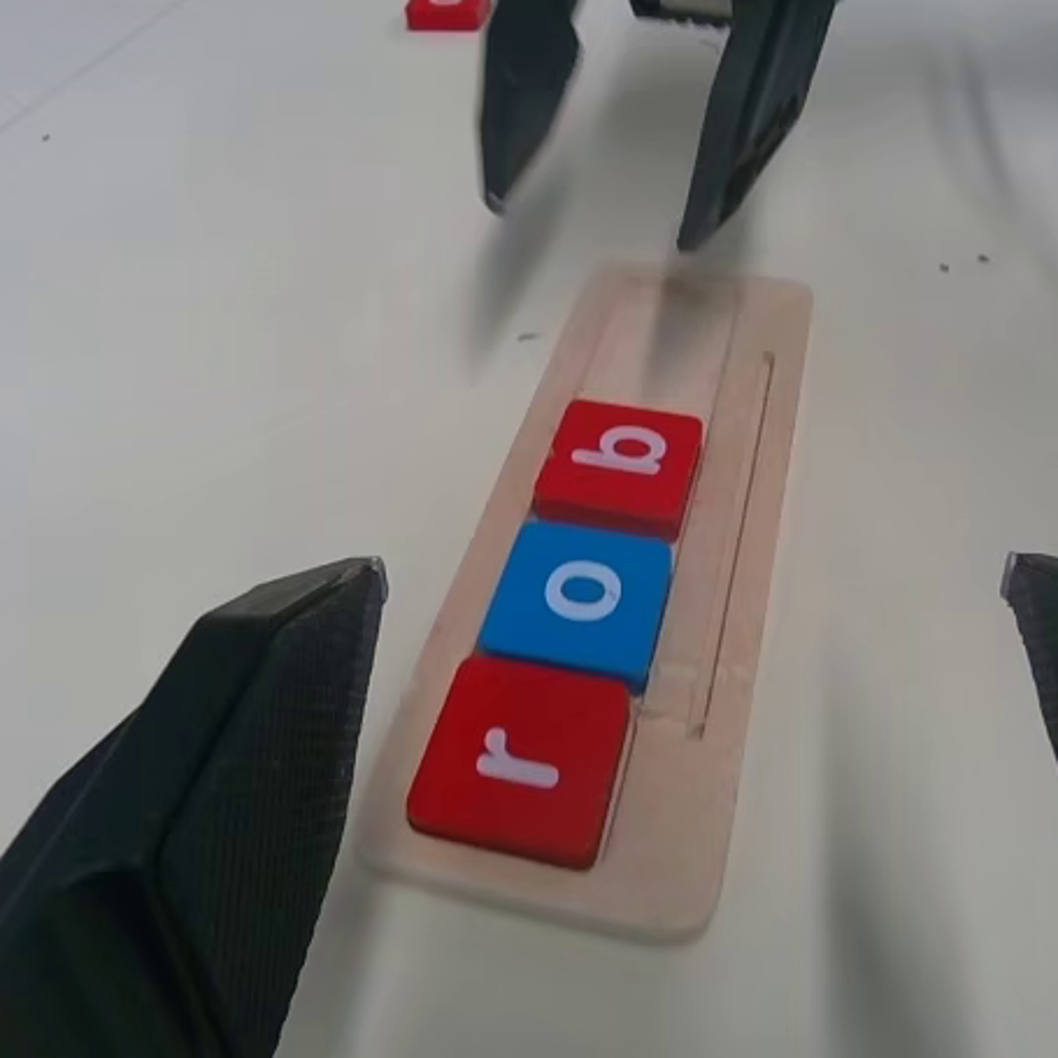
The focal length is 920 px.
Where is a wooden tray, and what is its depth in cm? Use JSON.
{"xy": [708, 349], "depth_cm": 23.7}
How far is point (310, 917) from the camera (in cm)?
7.9
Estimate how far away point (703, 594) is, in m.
0.185
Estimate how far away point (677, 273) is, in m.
0.259
